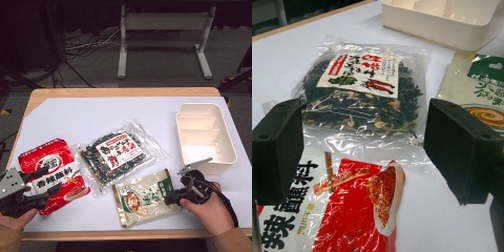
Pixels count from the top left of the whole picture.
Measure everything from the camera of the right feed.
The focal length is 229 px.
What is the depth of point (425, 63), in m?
0.369
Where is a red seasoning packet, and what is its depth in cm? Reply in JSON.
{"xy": [354, 209], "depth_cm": 18.0}
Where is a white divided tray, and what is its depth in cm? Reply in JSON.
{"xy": [443, 26], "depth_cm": 40.3}
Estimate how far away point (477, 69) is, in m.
0.348
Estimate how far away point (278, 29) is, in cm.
53.0
